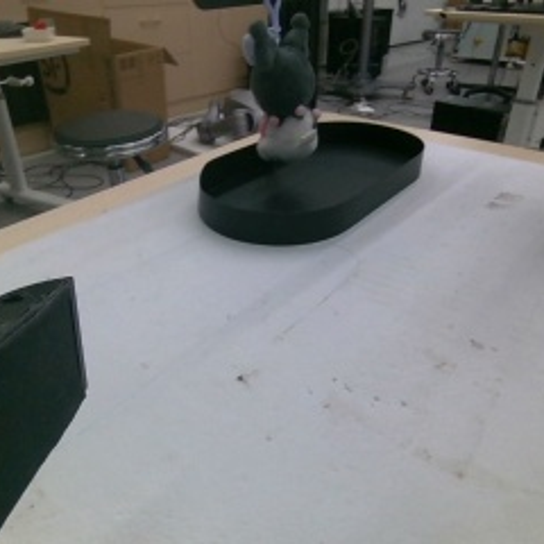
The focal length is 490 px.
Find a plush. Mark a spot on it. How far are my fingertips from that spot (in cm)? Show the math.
Where the fingertips would meet: pixel (309, 304), depth ≈ 11.4 cm
Plush: pixel (282, 73), depth ≈ 43.1 cm
Forward = object depth - fingertip depth = 43.1 - 11.4 = 31.7 cm
Right of the fingertips ≈ 0.3 cm
Down from the fingertips ≈ -18.1 cm
Distance = sqrt(forward^2 + right^2 + down^2) = sqrt(31.7^2 + 0.3^2 + (-18.1)^2) = 36.5 cm
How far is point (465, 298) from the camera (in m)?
0.343
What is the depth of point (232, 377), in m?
0.277
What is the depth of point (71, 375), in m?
0.077
